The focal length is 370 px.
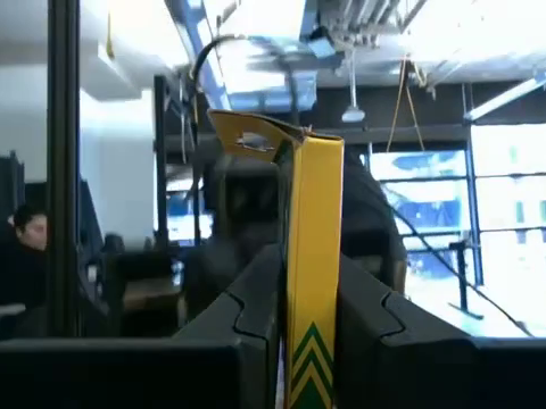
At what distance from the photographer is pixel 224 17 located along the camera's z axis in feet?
10.325

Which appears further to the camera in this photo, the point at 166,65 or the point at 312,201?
the point at 166,65

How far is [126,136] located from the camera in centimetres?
341.7

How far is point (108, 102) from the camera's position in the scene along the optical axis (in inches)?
136.05

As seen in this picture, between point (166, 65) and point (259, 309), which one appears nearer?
point (259, 309)

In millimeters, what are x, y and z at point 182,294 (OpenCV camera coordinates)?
(-53, 53, 216)

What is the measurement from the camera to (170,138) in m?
3.285

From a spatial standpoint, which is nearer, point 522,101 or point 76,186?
point 76,186

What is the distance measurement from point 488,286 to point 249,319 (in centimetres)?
482.6

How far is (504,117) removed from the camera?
4.237 metres

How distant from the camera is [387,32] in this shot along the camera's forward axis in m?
3.558

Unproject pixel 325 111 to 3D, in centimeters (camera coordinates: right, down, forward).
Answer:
(64.7, -113.7, 453.2)

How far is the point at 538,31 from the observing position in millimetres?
3553

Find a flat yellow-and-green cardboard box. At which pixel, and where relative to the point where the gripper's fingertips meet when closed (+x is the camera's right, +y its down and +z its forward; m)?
(315, 250), offset (0.000, -0.008, -0.030)

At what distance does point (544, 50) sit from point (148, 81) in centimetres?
406.7

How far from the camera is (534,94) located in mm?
4166

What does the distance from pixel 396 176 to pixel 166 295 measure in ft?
14.837

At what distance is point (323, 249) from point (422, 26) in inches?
159.93
